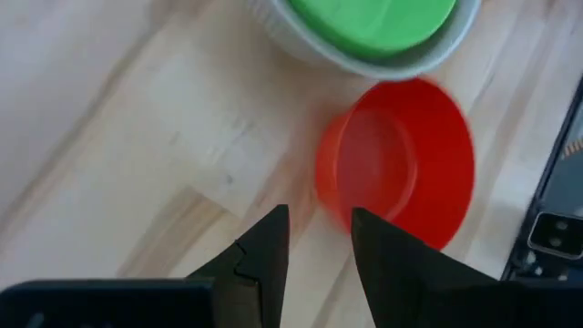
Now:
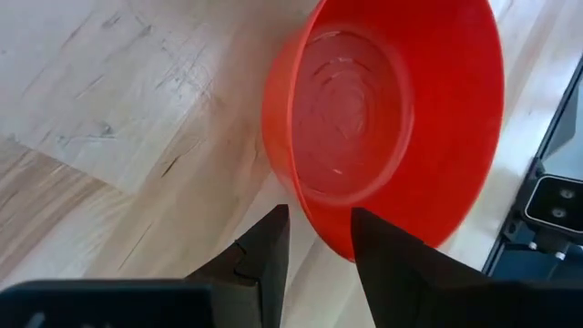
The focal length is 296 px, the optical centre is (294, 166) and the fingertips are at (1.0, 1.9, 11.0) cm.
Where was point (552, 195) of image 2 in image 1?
[549, 227]
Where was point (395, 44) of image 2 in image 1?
[403, 122]
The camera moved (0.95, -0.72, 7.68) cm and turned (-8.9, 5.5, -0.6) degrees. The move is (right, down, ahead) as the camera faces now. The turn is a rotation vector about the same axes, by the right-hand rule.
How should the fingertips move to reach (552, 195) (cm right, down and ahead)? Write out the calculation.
Same point in image 1: (549, 227)
Lens distortion: small
With the camera's turn undone = (549, 227) rotated by (8.9, -5.5, 0.6) degrees = (499, 180)
Shift in x = 499 − 552 = -53 px
Pixels from centre = 499 − 294 = 205 px
Depth = (focal length × move right − pixels from centre × move ahead) / shift = (296 × 0.95 − 205 × 7.68) / (-53) = (281.2 − 1574.4) / (-53) = -1293.2 / (-53) = 24.4 cm
Right of the camera ≈ 21.6 cm
Down from the camera ≈ 2.4 cm
From the fingertips = (right, down, depth) − fingertips = (21.6, 2.4, 24.4) − (1.0, 1.9, 11.0) = (20.6, 0.5, 13.4) cm
Is that point where the fingertips would close? no
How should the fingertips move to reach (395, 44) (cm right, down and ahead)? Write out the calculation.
Same point in image 1: (403, 122)
Lens distortion: small
With the camera's turn undone = (403, 122) rotated by (8.9, -5.5, 0.6) degrees = (376, 77)
Shift in y = 77 − 44 = 33 px
Pixels from centre = 77 − 166 = -89 px
Depth = (focal length × move down − pixels from centre × move ahead) / shift = (296 × (-0.72) − (-89) × 7.68) / 33 = (-213.12 − (-683.52)) / 33 = 470.4 / 33 = 14.3 cm
Right of the camera ≈ 5.0 cm
Down from the camera ≈ -6.0 cm
From the fingertips = (right, down, depth) − fingertips = (5.0, -6.0, 14.3) − (1.0, 1.9, 11.0) = (4.0, -7.9, 3.3) cm
Is that point where the fingertips would close? no
